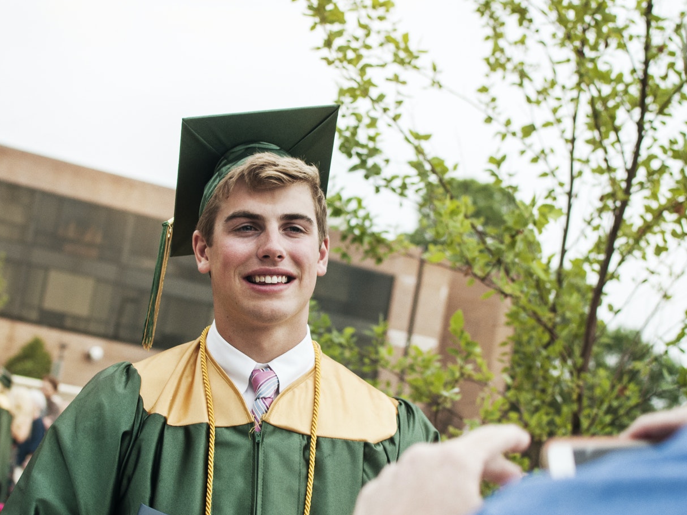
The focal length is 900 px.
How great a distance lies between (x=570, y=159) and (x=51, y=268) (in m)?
32.3

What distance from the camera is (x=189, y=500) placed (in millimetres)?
2166

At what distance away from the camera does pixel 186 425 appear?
2.28 m

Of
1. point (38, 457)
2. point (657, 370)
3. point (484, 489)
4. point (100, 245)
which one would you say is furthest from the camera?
point (100, 245)

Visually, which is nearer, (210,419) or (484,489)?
(210,419)

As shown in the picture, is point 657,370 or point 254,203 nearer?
point 254,203

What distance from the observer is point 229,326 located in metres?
2.45

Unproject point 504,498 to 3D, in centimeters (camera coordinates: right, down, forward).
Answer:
(11, 16, 61)

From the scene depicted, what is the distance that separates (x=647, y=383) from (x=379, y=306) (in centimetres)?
3213

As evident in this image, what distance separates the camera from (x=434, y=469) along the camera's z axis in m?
0.76

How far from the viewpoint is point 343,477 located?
233cm

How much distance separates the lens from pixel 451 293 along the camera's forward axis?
3269 cm

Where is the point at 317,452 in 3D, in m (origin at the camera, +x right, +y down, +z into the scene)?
(-0.07, 0.51, 2.34)

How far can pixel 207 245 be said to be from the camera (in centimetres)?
253

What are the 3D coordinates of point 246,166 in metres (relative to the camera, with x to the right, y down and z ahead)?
(-0.27, -0.25, 2.45)

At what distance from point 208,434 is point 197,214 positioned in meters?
0.78

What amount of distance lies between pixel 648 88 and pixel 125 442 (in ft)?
8.28

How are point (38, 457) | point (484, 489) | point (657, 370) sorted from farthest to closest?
point (657, 370) → point (484, 489) → point (38, 457)

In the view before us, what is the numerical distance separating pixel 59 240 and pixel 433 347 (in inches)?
1250

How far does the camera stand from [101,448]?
218cm

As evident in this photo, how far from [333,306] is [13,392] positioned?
989 inches

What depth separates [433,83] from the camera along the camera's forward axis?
3.87 m

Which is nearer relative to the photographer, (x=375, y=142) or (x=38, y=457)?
(x=38, y=457)
